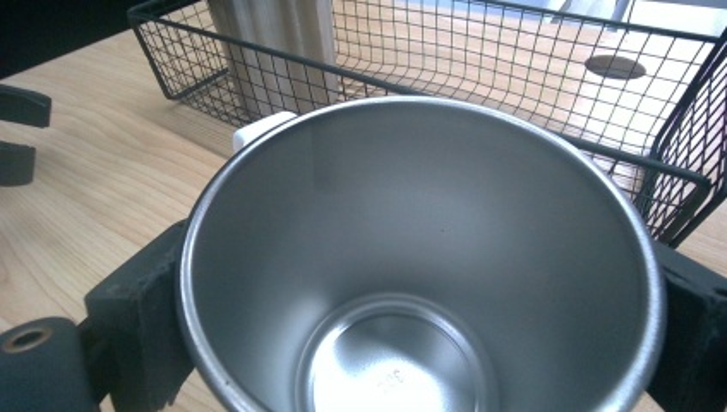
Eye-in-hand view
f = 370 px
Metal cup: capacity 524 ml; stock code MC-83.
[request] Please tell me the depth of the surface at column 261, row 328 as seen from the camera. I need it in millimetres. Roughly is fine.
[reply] 90 mm
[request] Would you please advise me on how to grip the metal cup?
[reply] Grip it firmly but gently on opposite sides and keep it level so it doesn't slip or dent.
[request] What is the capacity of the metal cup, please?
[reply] 524 ml
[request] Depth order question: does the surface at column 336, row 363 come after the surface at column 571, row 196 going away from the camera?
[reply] yes
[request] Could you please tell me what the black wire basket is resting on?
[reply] The black wire basket is resting on a light wooden surface.
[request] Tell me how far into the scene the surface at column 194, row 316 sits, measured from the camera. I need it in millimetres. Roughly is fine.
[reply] 60 mm
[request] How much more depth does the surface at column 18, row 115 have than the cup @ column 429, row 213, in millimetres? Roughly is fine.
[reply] 159 mm
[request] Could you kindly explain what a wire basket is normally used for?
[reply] It is normally used for storing and organizing small items.
